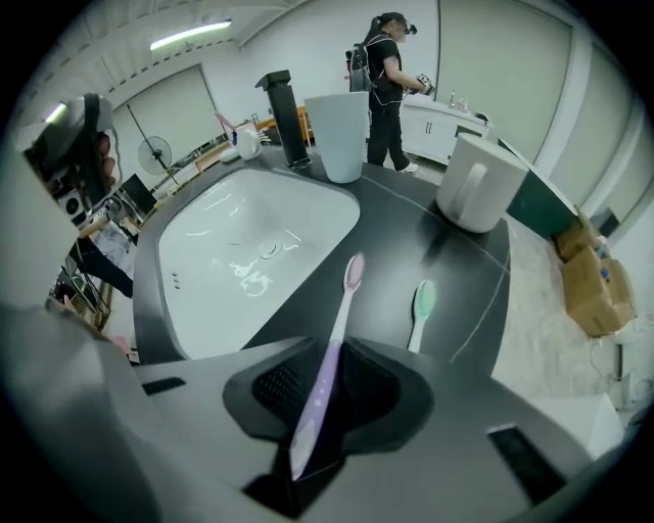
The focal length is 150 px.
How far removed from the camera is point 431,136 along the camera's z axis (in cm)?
128.7
